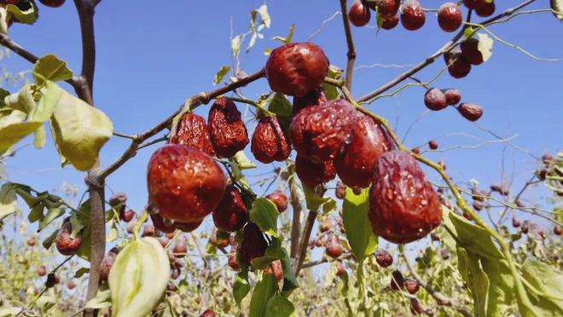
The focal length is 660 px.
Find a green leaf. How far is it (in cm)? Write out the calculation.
Position in the image: (79, 130)
Endpoints: (64, 90), (91, 166)
Span in pixels = sqrt((91 - 64)**2 + (166 - 90)**2) = 81 px
True span ~ 3.2 cm
Depth = focal length * true span / span in pixels = 660 * 3.2 / 81 = 26.1 cm
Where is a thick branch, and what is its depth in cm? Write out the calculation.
Position in the image: (169, 120)
Endpoints: (99, 175), (263, 69)
Span in pixels = sqrt((263 - 99)**2 + (175 - 69)**2) = 195 px
True span ~ 9.8 cm
Depth = focal length * true span / span in pixels = 660 * 9.8 / 195 = 33.2 cm
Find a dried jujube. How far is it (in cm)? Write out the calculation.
Position in the image: (402, 199)
Endpoints: (391, 151), (411, 241)
Span in pixels = sqrt((411 - 391)**2 + (241 - 151)**2) = 92 px
True span ~ 3.7 cm
Depth = focal length * true span / span in pixels = 660 * 3.7 / 92 = 26.5 cm
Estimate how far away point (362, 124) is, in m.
0.290
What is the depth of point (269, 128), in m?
0.347
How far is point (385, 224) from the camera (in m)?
0.262
